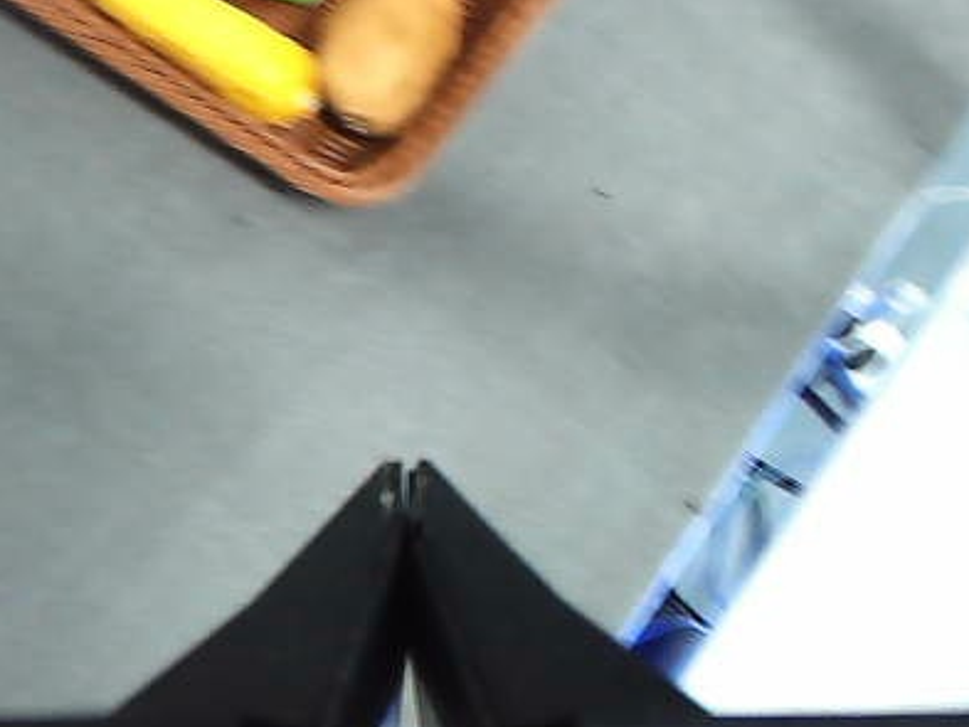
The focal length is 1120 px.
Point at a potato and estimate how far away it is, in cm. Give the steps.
Location: (395, 30)
Endpoints: (339, 6), (433, 86)
Apparent span = √((433 − 339)² + (86 − 6)²) = 123 px
Actual span ≈ 5.9 cm
Depth = focal length × actual span ÷ apparent span = 1120 × 5.9 ÷ 123 = 53.7 cm
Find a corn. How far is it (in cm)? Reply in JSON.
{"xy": [265, 72], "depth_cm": 52.7}
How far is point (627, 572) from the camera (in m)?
0.49
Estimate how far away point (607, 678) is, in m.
0.08
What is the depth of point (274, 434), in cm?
50.2
